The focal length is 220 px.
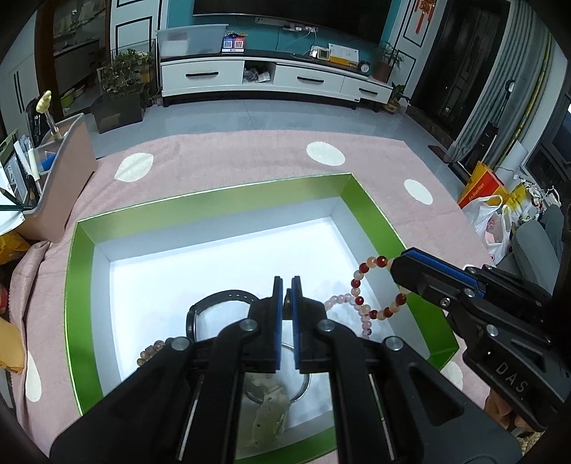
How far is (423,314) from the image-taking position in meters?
0.15

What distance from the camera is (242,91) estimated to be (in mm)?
1438

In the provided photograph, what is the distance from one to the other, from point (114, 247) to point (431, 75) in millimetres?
3153

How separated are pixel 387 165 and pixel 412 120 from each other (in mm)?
2563

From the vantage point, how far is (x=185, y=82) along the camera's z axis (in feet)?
3.90

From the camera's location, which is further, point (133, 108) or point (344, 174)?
point (133, 108)

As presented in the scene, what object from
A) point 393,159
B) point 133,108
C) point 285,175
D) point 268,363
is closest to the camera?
point 268,363

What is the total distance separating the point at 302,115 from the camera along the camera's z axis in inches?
58.32

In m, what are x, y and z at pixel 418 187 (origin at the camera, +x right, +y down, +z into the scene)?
(0.266, -0.077, 0.375)

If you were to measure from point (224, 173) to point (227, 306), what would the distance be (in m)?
0.19

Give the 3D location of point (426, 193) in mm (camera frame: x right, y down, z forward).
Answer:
(281, -65, 369)

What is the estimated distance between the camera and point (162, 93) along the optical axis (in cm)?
119.0

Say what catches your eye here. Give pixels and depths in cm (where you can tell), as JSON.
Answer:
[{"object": "black band", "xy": [213, 301]}, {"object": "pink bead bracelet", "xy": [340, 298]}, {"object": "brown bead bracelet", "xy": [151, 352]}, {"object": "pink organizer", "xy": [63, 167]}, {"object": "green box", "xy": [84, 286]}, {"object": "TV cabinet", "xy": [274, 80], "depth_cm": 140.3}]

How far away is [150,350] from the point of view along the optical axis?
0.14m

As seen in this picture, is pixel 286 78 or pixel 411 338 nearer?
pixel 411 338

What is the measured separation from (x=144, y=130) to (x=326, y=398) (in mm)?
1536

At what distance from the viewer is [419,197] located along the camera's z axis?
355 mm

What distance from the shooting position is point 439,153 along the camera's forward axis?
1682 mm
